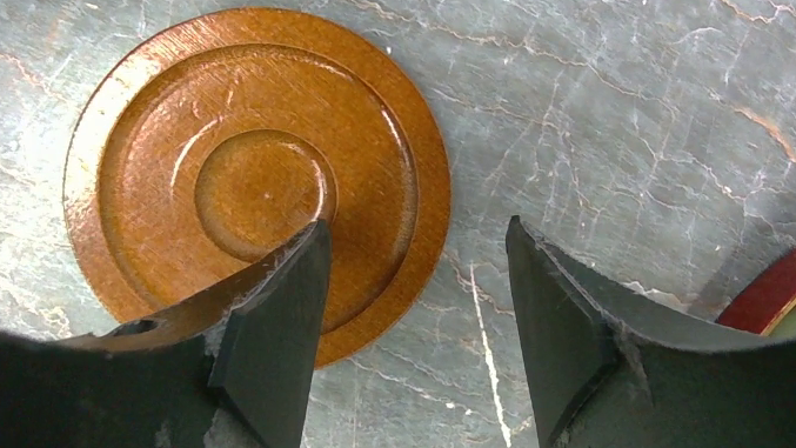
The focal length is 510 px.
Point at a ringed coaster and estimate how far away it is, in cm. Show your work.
Location: (255, 131)
Edges: (73, 135), (448, 220)
Apparent size = √((448 − 73)² + (220 − 135)²) = 385 px
Actual size ≈ 11.3 cm
Distance = focal length × actual size ÷ apparent size = 510 × 11.3 ÷ 385 = 15.0 cm
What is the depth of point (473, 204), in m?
0.172
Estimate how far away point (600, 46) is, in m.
0.176
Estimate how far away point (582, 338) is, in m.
0.080
